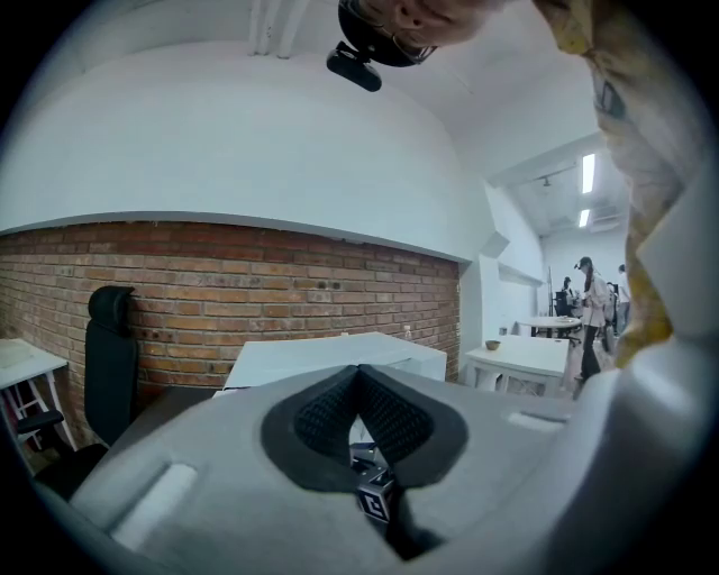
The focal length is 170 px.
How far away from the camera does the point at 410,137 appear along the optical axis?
41.33 inches

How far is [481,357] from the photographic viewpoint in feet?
3.11

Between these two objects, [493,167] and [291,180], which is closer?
[291,180]

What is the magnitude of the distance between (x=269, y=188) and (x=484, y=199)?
157.3cm

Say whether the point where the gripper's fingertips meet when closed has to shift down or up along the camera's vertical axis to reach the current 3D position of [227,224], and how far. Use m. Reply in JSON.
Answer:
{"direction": "up", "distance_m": 0.310}

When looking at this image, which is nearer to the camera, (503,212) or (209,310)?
(209,310)

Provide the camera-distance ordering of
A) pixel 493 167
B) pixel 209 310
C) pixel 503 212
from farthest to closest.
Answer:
pixel 503 212, pixel 493 167, pixel 209 310

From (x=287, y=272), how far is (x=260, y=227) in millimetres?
225

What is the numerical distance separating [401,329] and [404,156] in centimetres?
120.3

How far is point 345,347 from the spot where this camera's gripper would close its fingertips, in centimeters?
34.4

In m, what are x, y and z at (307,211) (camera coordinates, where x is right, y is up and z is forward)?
(-0.192, 0.323, 0.660)

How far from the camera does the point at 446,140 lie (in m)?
1.27

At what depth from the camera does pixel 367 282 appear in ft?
3.11

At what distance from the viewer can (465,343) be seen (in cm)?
130.5

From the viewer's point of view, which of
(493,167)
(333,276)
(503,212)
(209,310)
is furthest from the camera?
(503,212)

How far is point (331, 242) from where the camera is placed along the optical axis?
2.774 ft

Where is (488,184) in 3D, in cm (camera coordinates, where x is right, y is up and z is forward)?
(130.6, 101.4, 124.0)

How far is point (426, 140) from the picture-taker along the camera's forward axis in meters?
1.15

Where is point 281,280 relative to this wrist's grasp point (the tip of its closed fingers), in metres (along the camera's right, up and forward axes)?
(-0.326, 0.093, 0.609)

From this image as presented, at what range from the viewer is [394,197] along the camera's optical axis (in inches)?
35.99

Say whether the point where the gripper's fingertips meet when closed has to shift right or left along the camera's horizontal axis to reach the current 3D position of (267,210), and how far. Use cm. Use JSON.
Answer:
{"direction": "left", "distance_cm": 33.6}

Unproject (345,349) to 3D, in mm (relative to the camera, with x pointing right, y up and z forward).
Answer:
(-20, -154, 415)

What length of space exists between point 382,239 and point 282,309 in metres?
0.60

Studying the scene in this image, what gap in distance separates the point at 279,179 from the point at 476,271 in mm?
1508

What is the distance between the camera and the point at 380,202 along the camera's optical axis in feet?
2.81

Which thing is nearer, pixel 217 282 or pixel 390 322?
pixel 217 282

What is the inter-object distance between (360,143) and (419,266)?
89.7 cm
